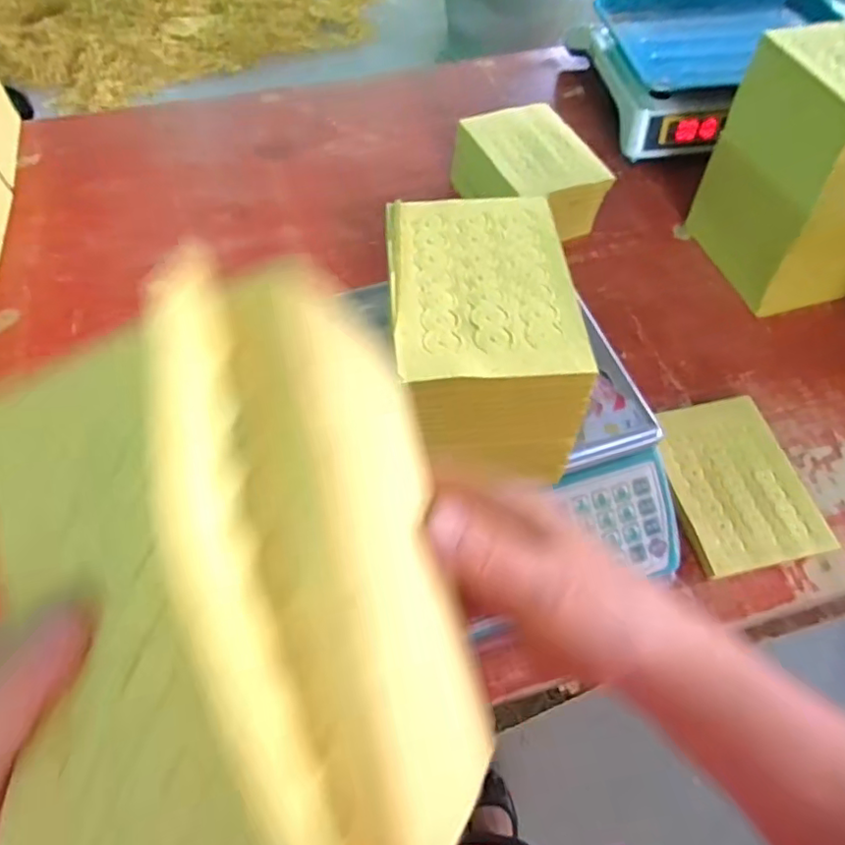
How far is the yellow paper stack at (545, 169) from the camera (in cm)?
70.2
